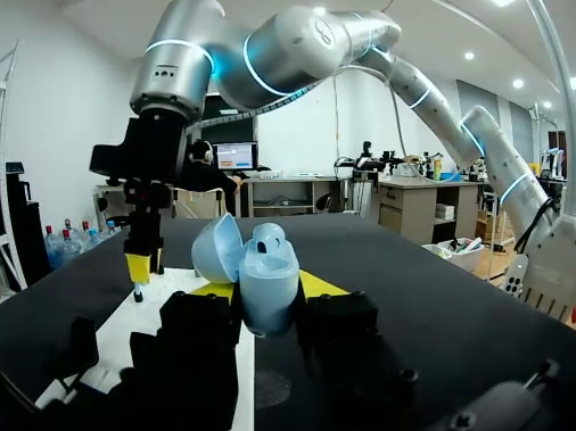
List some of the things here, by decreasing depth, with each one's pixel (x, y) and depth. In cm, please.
1. grey desk: [294, 195]; 275.6 cm
2. computer monitor: [238, 156]; 266.9 cm
3. grey desk: [405, 206]; 156.9 cm
4. plastic bottle: [92, 241]; 131.3 cm
5. plastic bottle: [70, 250]; 120.1 cm

